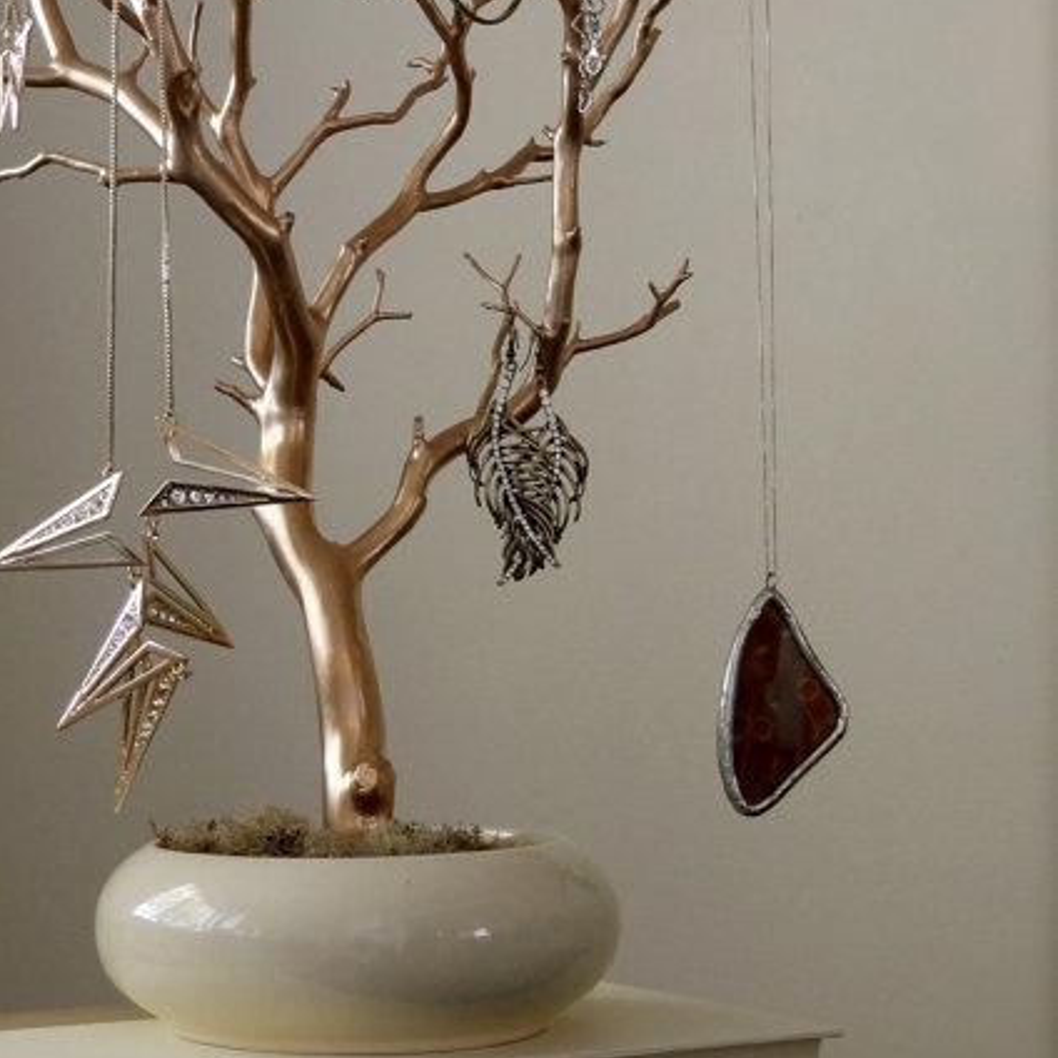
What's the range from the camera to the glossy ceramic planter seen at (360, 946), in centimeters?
94.4
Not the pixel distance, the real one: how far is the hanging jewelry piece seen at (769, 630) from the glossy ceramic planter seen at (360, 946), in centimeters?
21.5
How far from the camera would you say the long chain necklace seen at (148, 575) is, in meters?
1.018
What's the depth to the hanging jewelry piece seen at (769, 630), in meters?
1.103
